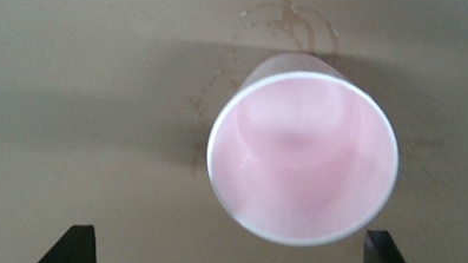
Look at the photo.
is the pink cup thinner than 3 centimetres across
no
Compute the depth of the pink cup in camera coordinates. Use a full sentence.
Relative to the camera, the pink cup sits at a depth of 26.5 centimetres.
